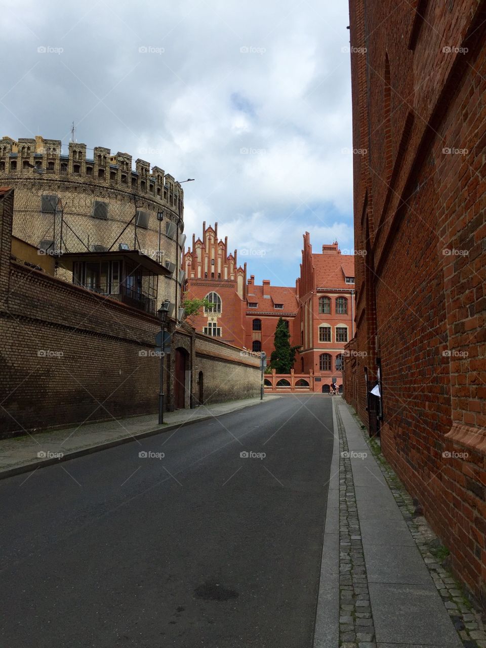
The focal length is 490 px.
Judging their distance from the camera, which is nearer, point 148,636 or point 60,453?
point 148,636

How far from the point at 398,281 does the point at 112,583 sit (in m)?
5.56

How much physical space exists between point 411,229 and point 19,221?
1207 inches

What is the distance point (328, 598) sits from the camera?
3408mm

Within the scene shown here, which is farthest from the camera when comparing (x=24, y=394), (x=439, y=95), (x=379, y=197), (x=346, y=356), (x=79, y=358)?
(x=346, y=356)

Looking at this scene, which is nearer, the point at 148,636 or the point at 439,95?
the point at 148,636

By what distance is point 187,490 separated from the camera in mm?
6832

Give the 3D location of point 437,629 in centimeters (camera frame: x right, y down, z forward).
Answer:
(112, 176, 280)

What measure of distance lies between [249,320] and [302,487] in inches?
2818

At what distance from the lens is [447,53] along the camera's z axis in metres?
3.49

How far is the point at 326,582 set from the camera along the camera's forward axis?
3.70 meters

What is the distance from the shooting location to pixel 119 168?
112ft

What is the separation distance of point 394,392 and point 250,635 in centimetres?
576

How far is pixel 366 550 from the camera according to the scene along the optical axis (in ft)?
14.0

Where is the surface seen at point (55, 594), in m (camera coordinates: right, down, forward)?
(-1.33, 1.92, 3.47)

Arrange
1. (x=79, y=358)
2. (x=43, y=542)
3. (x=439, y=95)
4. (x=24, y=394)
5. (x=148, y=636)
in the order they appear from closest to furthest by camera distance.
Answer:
(x=148, y=636) < (x=439, y=95) < (x=43, y=542) < (x=24, y=394) < (x=79, y=358)

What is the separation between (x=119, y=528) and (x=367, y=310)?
399 inches

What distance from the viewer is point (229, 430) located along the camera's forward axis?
15609 millimetres

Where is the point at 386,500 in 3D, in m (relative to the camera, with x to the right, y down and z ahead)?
(1.77, 2.18, 6.01)

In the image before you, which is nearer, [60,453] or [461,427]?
[461,427]

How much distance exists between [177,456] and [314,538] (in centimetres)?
553

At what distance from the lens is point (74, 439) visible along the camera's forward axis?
462 inches

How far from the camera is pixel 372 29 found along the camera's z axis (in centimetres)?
1040
